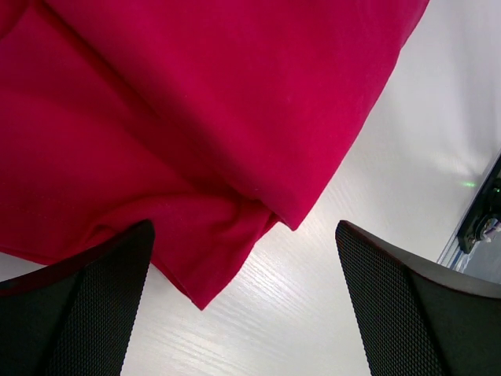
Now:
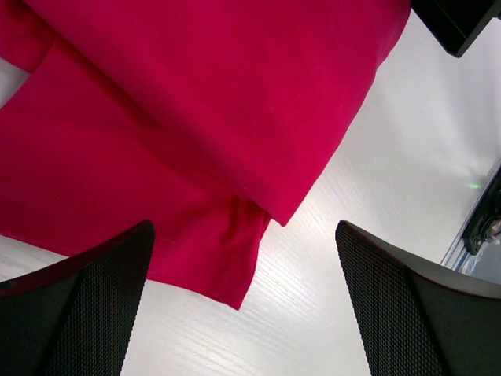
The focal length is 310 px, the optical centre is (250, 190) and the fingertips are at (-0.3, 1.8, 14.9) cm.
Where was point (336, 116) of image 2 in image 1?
[355, 108]
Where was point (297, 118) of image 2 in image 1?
[313, 108]
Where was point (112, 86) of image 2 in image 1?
[104, 63]
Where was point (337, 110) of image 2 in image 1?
[357, 102]
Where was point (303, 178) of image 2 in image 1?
[317, 177]
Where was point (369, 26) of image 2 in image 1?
[394, 7]
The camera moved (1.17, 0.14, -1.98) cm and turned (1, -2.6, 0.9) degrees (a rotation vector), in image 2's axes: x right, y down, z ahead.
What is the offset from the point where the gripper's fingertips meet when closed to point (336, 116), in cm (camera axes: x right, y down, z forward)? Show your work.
Same point in image 1: (355, 108)
Lens distortion: small
Corrected for the turn = (355, 108) rotated by (-1, 2.6, -0.9) degrees = (369, 111)
Disparity in x = 369 - 336 = 33 px
Pixels from centre = 369 - 250 = 119 px
Depth = (focal length · move right - pixels from centre · move ahead) / disparity = (310 · 1.17 - 119 · (-1.98)) / 33 = (362.7 - (-235.62)) / 33 = 598.32 / 33 = 18.1 cm
Right of the camera = (x - centre x) · depth / focal length = (336 - 250) · 18.1 / 310 = 5.0 cm
Down from the camera = (y - centre y) · depth / focal length = (116 - 190) · 18.1 / 310 = -4.3 cm
From the fingertips = (right, down, depth) - fingertips = (5.0, -4.3, 18.1) - (-0.3, 1.8, 14.9) = (5.3, -6.1, 3.2) cm
Between the fingers? no
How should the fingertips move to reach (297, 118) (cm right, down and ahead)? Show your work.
Same point in image 1: (313, 108)
Lens distortion: small
Corrected for the turn = (313, 108) rotated by (-1, 2.6, -0.9) degrees = (326, 112)
Disparity in x = 326 - 297 = 29 px
Pixels from centre = 326 - 250 = 76 px
Depth = (focal length · move right - pixels from centre · move ahead) / disparity = (310 · 1.17 - 76 · (-1.98)) / 29 = (362.7 - (-150.48)) / 29 = 513.18 / 29 = 17.7 cm
Right of the camera = (x - centre x) · depth / focal length = (297 - 250) · 17.7 / 310 = 2.7 cm
Down from the camera = (y - centre y) · depth / focal length = (118 - 190) · 17.7 / 310 = -4.1 cm
From the fingertips = (right, down, depth) - fingertips = (2.7, -4.1, 17.7) - (-0.3, 1.8, 14.9) = (3.0, -5.9, 2.8) cm
Between the fingers? no
